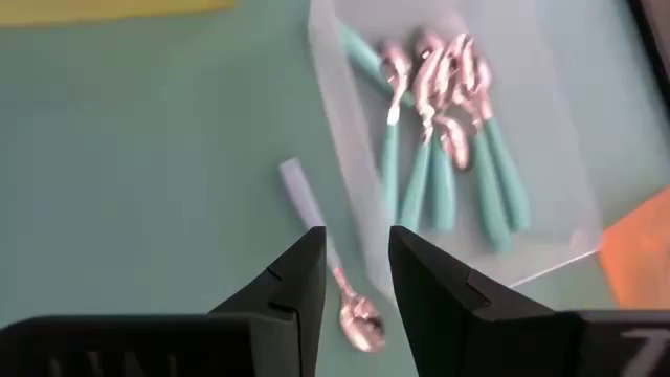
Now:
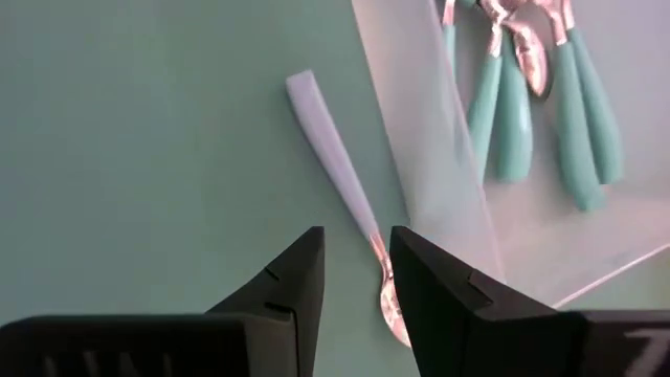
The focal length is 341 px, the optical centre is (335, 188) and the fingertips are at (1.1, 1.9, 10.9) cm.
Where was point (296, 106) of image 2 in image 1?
[284, 180]
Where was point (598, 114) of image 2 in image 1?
[508, 180]
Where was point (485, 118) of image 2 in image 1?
[419, 184]
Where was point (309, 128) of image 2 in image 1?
[292, 194]
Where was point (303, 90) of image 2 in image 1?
[290, 170]
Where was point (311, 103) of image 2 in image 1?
[295, 178]
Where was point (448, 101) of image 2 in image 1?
[391, 173]
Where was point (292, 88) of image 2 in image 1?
[282, 169]
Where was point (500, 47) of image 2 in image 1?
[430, 135]
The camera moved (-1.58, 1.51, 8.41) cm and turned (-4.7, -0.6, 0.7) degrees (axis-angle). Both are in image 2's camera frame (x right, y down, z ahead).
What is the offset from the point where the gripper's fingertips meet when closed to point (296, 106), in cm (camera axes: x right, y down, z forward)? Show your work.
Same point in image 1: (284, 180)
Lens distortion: small
Corrected for the turn = (284, 180) rotated by (4.7, 0.6, -0.7) degrees = (287, 153)
Disparity in y = 153 - 106 = 47 px
Pixels from centre = 153 - 188 = -35 px
Depth = (focal length * move down - pixels from centre * move ahead) / disparity = (341 * 1.51 - (-35) * 8.41) / 47 = (514.91 - (-294.35)) / 47 = 809.26 / 47 = 17.2 cm
Right of the camera = (x - centre x) * depth / focal length = (296 - 335) * 17.2 / 341 = -2.0 cm
Down from the camera = (y - centre y) * depth / focal length = (106 - 188) * 17.2 / 341 = -4.1 cm
From the fingertips = (right, down, depth) - fingertips = (-2.0, -4.1, 17.2) - (1.1, 1.9, 10.9) = (-3.1, -6.0, 6.3) cm
Would closing now pinch that exact spot? no
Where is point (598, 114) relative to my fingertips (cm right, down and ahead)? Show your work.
Same point in image 1: (508, 180)
Lens distortion: small
Corrected for the turn = (508, 180) rotated by (4.7, 0.6, -0.7) degrees = (513, 150)
Disparity in x = 513 - 598 = -85 px
Pixels from centre = 513 - 335 = 178 px
Depth = (focal length * move right - pixels from centre * move ahead) / disparity = (341 * (-1.58) - 178 * 8.41) / (-85) = (-538.78 - 1496.98) / (-85) = -2035.76 / (-85) = 24.0 cm
Right of the camera ~ 18.8 cm
Down from the camera ~ -5.3 cm
From the fingertips = (right, down, depth) - fingertips = (18.8, -5.3, 24.0) - (1.1, 1.9, 10.9) = (17.7, -7.2, 13.1) cm
Would closing now pinch that exact spot? no
